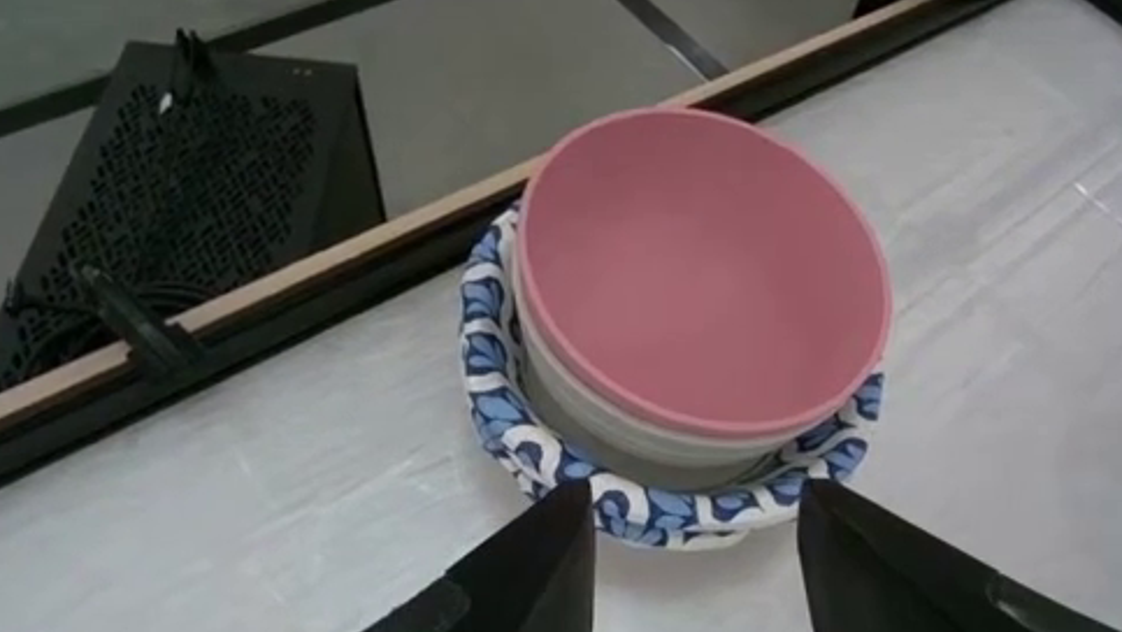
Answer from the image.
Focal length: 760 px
### For my lab report, what is the width of the smooth pink bowl at (705, 270)? Answer in a sentence.
It measures about 5.6 inches.

### Next, the distance between the blue-patterned scalloped bowl at (653, 516) and the smooth pink bowl at (705, 270). Tell me briefly.
4.3 inches or so.

### ok so the blue-patterned scalloped bowl at (653, 516) and the smooth pink bowl at (705, 270), which one is further away from the camera in this shot
Tell me briefly.
the smooth pink bowl

